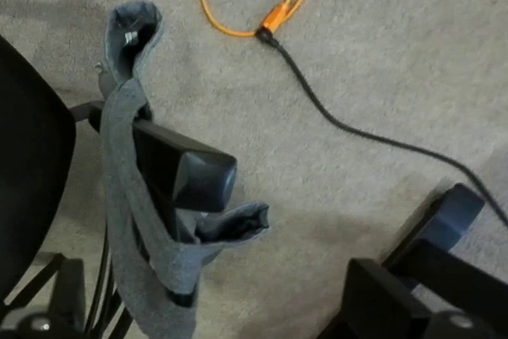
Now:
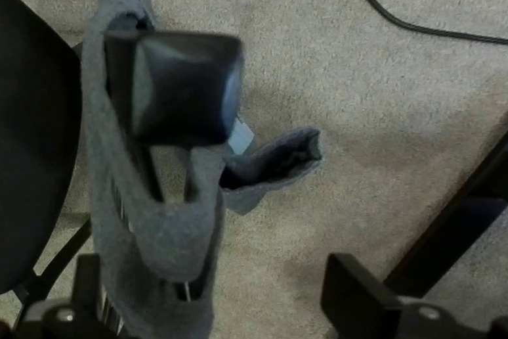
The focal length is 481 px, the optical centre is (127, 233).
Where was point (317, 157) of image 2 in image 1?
[266, 226]
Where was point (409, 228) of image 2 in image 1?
[336, 297]
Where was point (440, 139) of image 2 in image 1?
[365, 222]
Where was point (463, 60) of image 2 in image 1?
[386, 159]
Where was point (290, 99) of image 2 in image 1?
[244, 173]
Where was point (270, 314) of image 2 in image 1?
out of view
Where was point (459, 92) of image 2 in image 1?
[382, 185]
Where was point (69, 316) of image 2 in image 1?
on the gripper
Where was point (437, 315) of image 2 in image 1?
on the gripper
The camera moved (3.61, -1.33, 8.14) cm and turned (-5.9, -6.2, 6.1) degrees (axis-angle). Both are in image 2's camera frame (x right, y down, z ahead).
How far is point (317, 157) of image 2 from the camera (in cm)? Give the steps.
In image 1: (266, 226)
Lens distortion: small
With the camera's turn undone = (266, 226) rotated by (5.9, 6.2, -6.1) degrees = (322, 157)
Parallax in x = 322 - 317 = 5 px, too small to triangulate
Depth by eye ≈ 38.1 cm
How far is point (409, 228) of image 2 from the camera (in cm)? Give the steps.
In image 1: (336, 297)
Lens distortion: small
With the camera's turn undone = (336, 297) rotated by (5.9, 6.2, -6.1) degrees = (403, 223)
Parallax in x = 403 - 409 = -6 px, too small to triangulate
Depth by eye ≈ 102.1 cm
